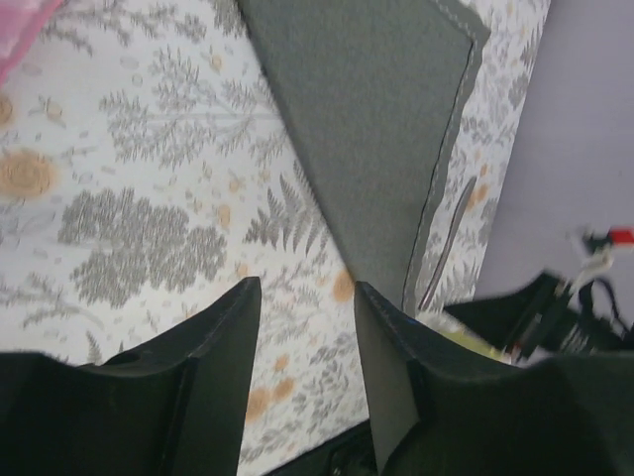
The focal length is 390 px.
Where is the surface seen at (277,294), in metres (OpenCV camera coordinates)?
(-0.032, 0.054, 0.401)

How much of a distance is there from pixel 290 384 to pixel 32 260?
0.990 feet

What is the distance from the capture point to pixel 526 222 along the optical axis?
2.275 ft

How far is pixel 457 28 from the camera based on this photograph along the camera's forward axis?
0.47 metres

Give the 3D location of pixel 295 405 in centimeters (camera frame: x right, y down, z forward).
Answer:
(-1.7, 19.9, 47.1)

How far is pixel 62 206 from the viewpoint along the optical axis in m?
0.25

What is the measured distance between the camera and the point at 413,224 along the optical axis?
52.4 centimetres

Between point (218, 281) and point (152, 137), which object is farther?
point (218, 281)

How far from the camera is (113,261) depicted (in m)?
0.28

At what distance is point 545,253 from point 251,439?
1.879 feet

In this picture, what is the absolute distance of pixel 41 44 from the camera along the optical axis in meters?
0.22

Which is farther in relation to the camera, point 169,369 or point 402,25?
point 402,25

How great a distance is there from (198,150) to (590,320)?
0.40 m

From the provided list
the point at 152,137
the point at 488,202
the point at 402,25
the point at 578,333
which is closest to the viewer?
the point at 152,137

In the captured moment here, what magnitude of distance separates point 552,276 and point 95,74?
0.43 meters

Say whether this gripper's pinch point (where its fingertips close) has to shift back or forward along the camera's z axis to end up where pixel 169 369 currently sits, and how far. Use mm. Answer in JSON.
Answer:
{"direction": "back", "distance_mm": 85}

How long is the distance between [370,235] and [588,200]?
417 millimetres

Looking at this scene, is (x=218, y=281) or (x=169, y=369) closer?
(x=169, y=369)

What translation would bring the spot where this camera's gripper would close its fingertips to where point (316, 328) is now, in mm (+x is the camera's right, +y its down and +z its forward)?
(10, 84, 307)

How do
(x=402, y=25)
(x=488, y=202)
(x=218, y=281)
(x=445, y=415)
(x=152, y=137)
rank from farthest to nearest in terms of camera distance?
(x=488, y=202) → (x=402, y=25) → (x=218, y=281) → (x=152, y=137) → (x=445, y=415)

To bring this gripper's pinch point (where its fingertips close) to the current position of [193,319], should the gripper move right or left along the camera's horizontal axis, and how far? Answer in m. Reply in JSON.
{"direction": "left", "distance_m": 0.029}

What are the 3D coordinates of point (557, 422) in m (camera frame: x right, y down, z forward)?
(0.021, 0.016, 0.033)

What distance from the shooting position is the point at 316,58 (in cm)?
34.8

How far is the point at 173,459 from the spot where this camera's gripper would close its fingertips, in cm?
8.9

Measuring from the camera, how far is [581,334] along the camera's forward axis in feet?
1.22

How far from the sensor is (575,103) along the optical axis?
636 millimetres

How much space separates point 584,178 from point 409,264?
1.151ft
